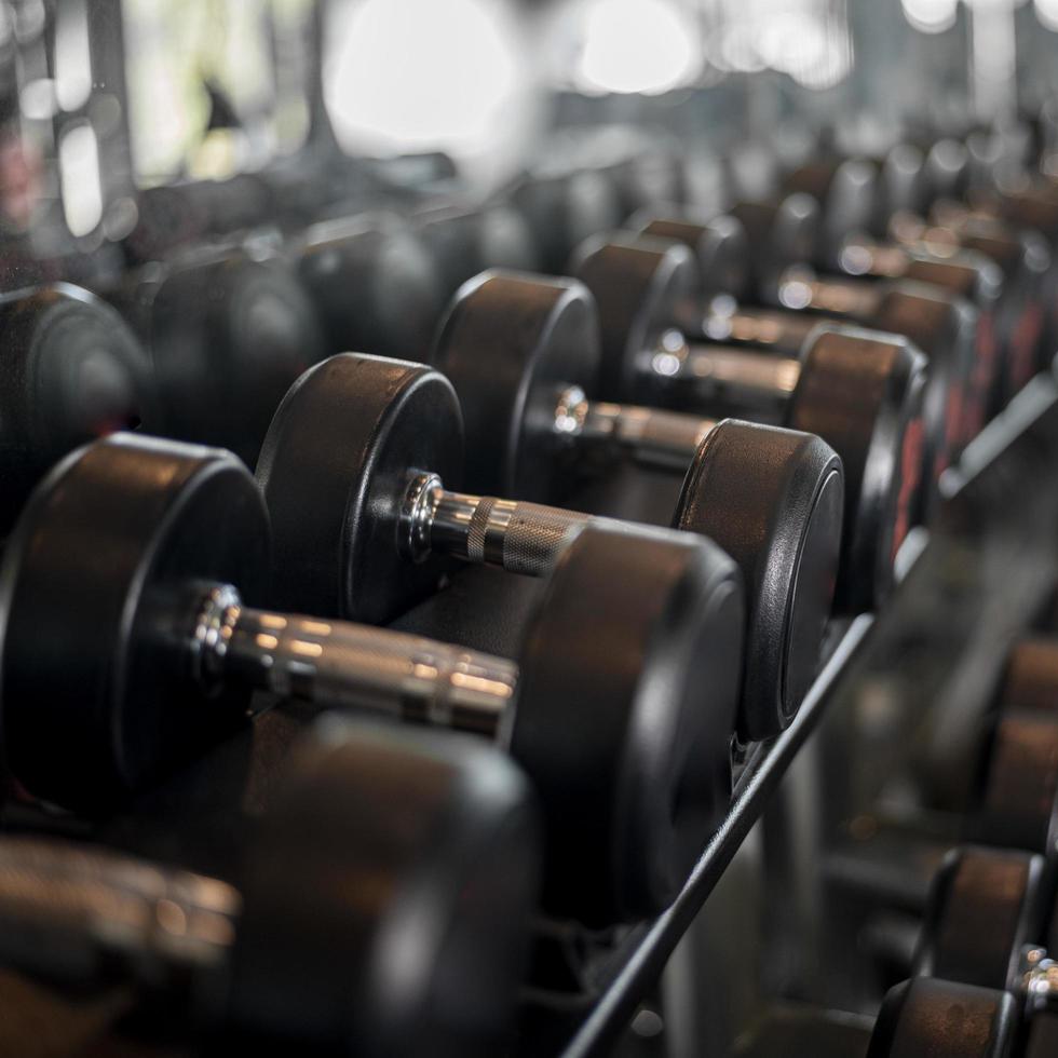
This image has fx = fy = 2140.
Distance from pixel 412,532 to the chrome dumbbell handle at 349,664? In inches, please.

4.9

Estimate depth: the chrome dumbbell handle at 349,664. In inches, please.

33.7

Give an estimate of the distance between pixel 396,520 and the dumbbell at 425,528. In inches, please.

0.7

From pixel 954,887, how far is pixel 328,441? In inches, please.

16.1

Report the depth value at the dumbbell at 425,528. In inches, please.

38.2

